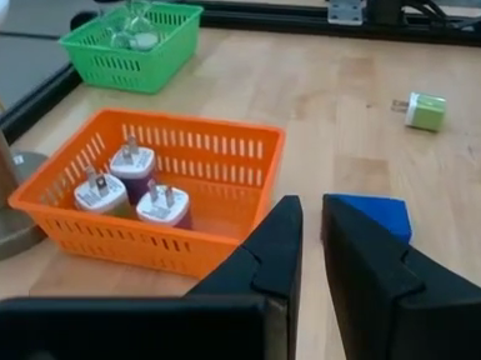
Suppose the photo fades out column by column, beginning on the left. Is the blue block @ (384, 209) gone before the middle of the picture?
Answer: no
If the camera had to face the blue block @ (384, 209) squarely, which way would it rotate, left or right?
Answer: right
